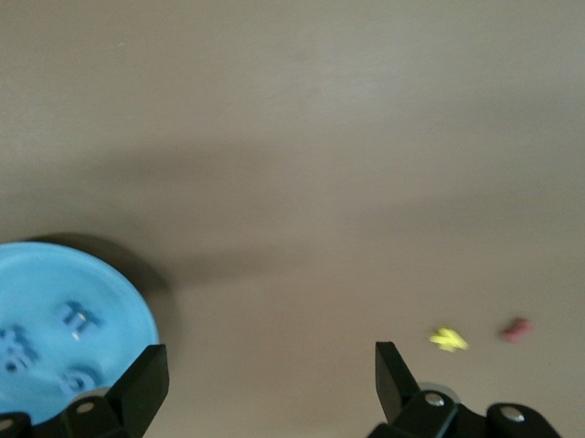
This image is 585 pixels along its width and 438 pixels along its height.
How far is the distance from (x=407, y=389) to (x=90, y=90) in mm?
316

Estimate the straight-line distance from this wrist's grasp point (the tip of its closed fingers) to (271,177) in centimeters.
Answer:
19.3

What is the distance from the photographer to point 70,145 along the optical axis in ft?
0.985

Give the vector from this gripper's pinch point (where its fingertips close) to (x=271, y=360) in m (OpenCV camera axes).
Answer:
(-0.014, 0.093, 0.220)

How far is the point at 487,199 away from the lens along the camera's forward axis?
0.361 metres

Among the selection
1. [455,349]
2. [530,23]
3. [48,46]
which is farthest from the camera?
[455,349]

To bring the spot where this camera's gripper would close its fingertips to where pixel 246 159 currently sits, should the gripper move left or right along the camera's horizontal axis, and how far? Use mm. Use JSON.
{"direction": "left", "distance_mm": 33}

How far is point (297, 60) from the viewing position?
11.94 inches

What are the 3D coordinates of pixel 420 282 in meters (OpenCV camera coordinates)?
(0.134, 0.066, 0.378)

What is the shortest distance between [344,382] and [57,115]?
0.390m

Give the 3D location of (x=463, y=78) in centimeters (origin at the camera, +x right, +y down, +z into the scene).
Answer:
(15.6, -13.2, 32.4)

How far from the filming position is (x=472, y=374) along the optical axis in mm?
422

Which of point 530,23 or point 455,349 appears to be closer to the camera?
point 530,23

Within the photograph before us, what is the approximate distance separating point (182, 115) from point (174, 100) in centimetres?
1.3

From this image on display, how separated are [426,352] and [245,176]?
286mm

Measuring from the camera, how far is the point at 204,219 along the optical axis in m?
0.332

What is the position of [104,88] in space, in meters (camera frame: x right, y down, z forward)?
(-0.158, -0.110, 0.291)

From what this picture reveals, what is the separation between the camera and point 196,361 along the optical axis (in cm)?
37.3

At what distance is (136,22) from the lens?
281 millimetres

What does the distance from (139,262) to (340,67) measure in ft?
0.846

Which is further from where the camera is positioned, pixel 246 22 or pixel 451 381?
pixel 451 381

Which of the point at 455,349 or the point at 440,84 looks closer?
the point at 440,84

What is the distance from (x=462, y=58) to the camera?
0.319 metres

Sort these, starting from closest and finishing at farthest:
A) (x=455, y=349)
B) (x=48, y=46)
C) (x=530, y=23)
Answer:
(x=48, y=46), (x=530, y=23), (x=455, y=349)

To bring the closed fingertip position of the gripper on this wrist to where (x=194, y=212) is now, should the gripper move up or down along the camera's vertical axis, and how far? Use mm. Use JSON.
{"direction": "up", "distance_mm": 68}

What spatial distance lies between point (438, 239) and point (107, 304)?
0.336 m

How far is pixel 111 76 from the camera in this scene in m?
0.290
